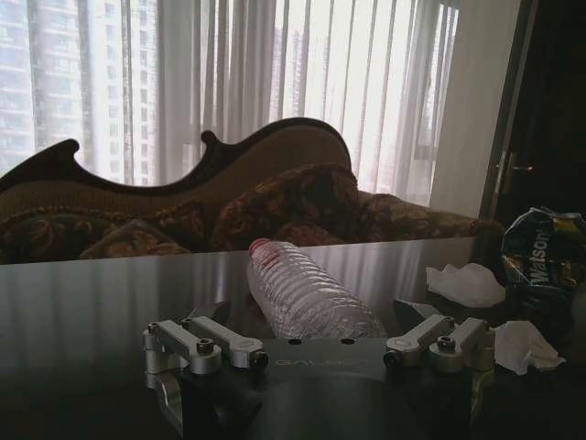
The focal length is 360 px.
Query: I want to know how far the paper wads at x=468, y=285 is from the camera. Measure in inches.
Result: 15 in
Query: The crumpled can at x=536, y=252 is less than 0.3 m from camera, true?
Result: no
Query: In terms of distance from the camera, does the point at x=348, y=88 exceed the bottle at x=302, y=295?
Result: yes
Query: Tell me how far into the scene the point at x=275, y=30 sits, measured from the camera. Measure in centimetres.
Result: 228 cm
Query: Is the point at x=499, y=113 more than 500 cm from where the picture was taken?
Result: no
